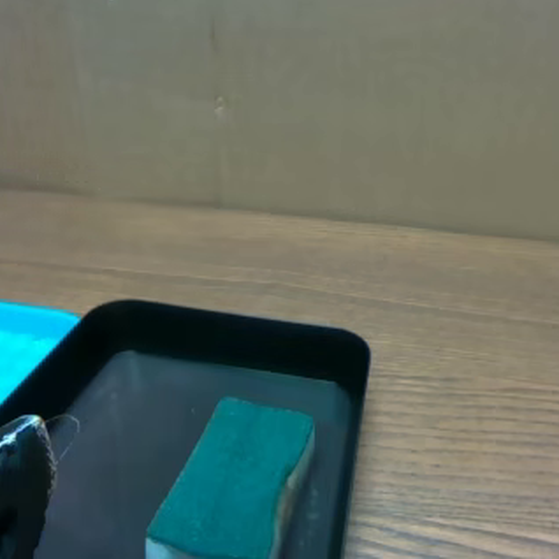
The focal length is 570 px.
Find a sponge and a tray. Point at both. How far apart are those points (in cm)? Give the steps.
Sponge: pixel (224, 514), depth ≈ 25.5 cm
Tray: pixel (129, 384), depth ≈ 37.3 cm
Difference in the image plane ≈ 8.7 cm
Depth difference = 37.3 - 25.5 = 11.8 cm
Total distance = √(difference in the image plane² + depth difference²) = √(8.7² + 11.8²) = 14.7 cm
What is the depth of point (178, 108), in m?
0.606
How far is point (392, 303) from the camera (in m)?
0.488
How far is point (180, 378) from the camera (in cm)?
37.9
